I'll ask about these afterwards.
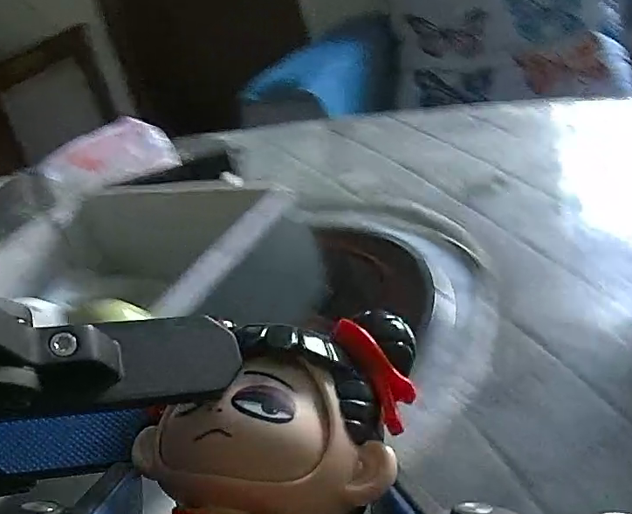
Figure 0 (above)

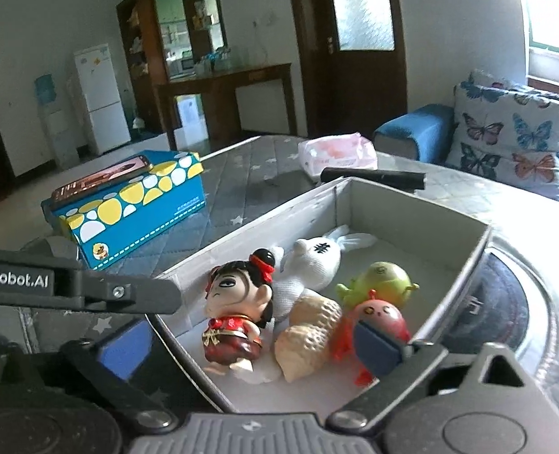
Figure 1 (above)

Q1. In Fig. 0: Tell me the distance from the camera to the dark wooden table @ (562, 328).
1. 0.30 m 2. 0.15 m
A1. 1.

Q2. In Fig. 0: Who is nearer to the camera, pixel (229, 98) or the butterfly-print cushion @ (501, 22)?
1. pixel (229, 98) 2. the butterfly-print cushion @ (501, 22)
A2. 2.

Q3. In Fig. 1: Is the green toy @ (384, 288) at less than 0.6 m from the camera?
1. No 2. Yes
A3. 2.

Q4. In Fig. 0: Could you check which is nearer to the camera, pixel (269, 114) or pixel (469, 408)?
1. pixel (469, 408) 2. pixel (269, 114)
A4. 1.

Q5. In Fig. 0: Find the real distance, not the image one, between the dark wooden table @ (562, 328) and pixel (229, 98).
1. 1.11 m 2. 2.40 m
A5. 2.

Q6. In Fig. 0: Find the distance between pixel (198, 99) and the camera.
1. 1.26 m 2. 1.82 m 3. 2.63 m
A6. 3.

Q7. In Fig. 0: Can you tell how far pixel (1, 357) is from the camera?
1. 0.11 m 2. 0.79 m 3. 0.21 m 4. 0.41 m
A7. 1.

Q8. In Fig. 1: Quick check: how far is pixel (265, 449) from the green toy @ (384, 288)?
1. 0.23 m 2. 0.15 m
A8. 1.

